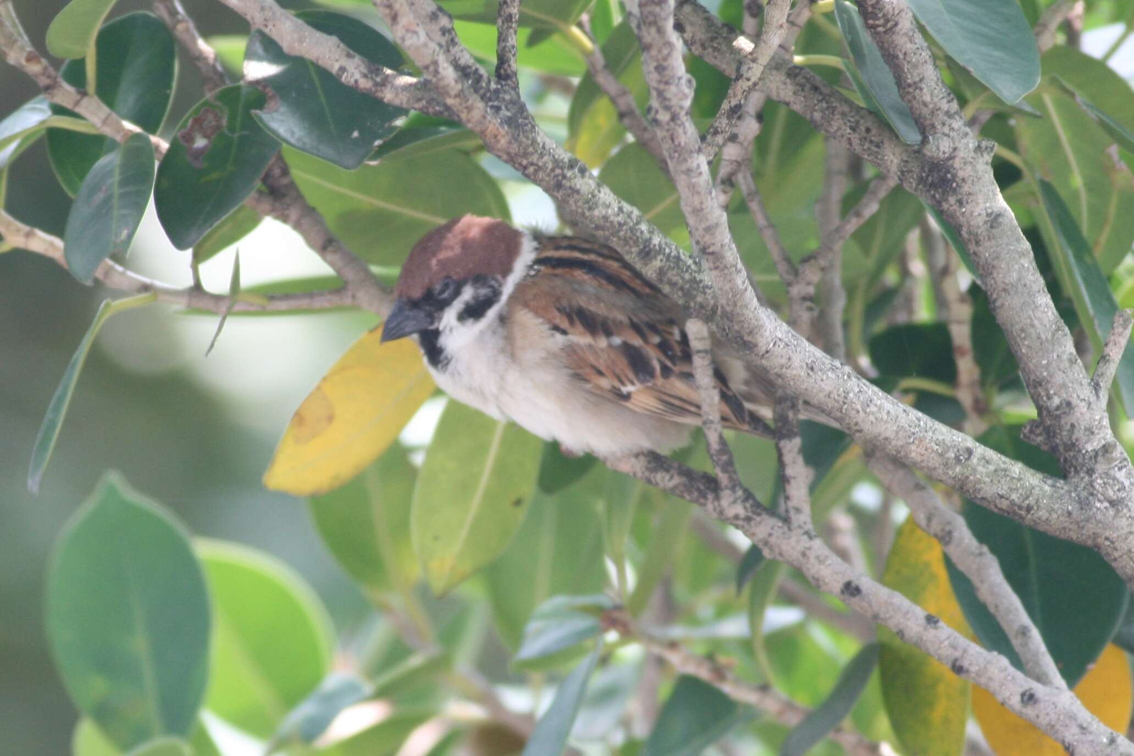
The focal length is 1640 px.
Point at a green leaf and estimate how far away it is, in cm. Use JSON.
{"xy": [128, 617], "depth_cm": 38.5}
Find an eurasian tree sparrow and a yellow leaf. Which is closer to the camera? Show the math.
Eurasian tree sparrow: at (559, 341), depth ≈ 40.1 cm
Yellow leaf: at (350, 415), depth ≈ 35.9 cm
Comparison: 35.9 < 40.1
Closer: yellow leaf
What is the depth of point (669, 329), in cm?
40.8
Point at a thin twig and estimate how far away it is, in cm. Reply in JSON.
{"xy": [972, 566], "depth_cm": 30.5}
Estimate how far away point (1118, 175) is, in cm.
32.8
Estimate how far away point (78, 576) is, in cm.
38.3
